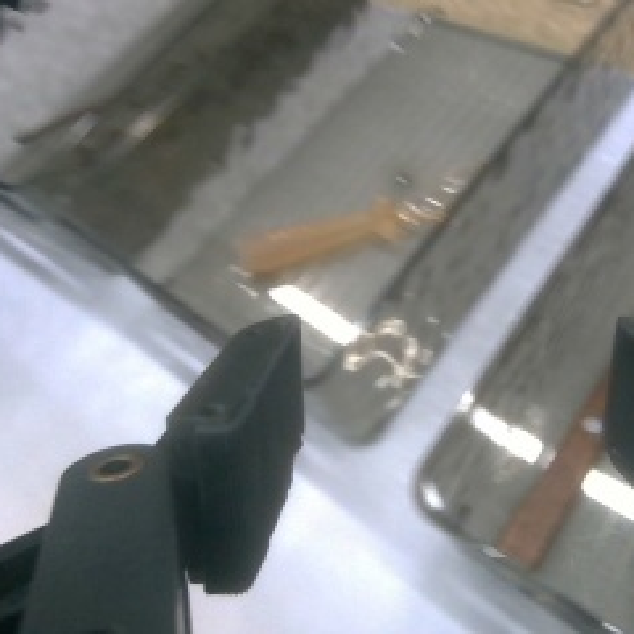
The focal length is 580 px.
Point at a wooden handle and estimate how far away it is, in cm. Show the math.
Position in the image: (281, 249)
Endpoints: (242, 260), (397, 217)
Apparent size = √((397 - 242)² + (260 - 217)²) = 161 px
Real size ≈ 8.0 cm
Distance = focal length × real size / apparent size = 580 × 8.0 / 161 = 28.8 cm
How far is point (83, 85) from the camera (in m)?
0.400
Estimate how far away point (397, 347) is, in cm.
21.7
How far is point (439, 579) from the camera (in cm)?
21.7
